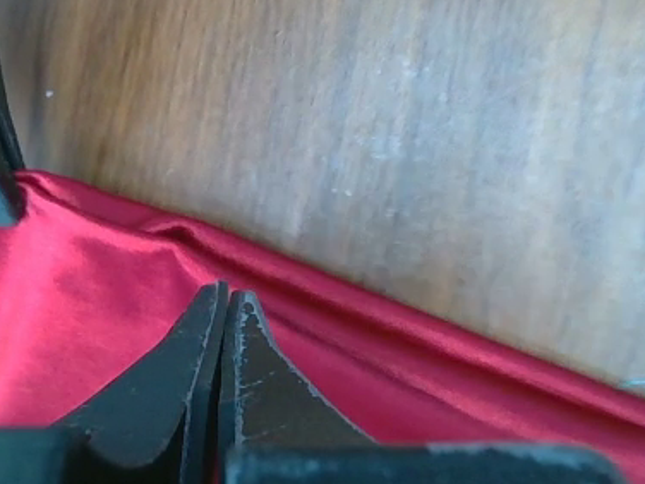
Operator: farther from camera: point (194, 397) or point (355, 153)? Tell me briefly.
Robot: Comparing point (355, 153) and point (194, 397), the more distant object is point (355, 153).
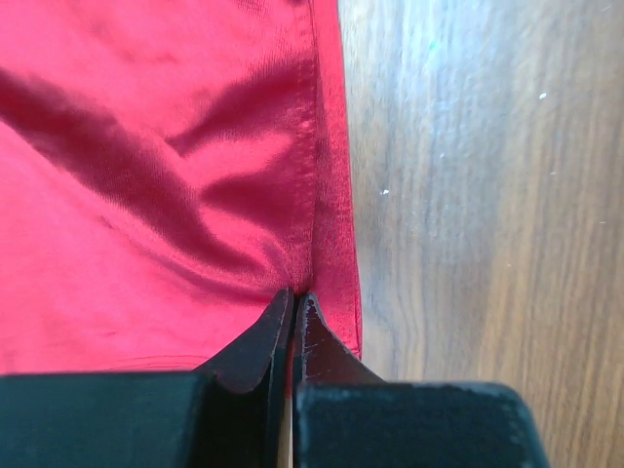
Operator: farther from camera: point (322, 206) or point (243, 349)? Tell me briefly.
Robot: Comparing point (243, 349) and point (322, 206), the more distant object is point (322, 206).
